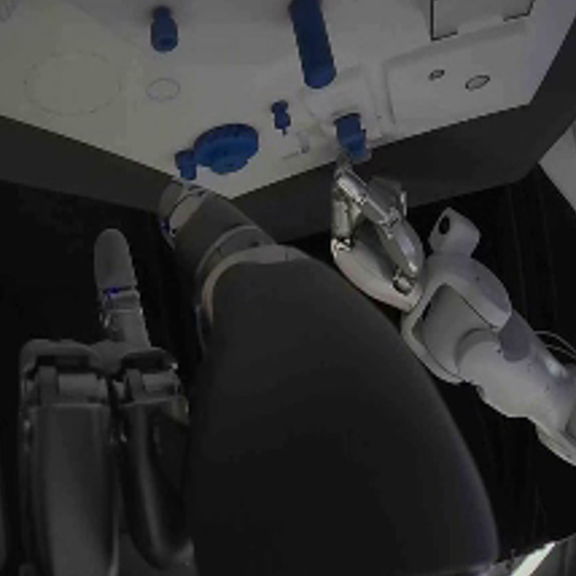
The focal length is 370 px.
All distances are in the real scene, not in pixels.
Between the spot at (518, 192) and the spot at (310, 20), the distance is 1515 mm.
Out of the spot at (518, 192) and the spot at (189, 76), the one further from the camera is the spot at (518, 192).
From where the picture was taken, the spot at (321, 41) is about 161 mm away.
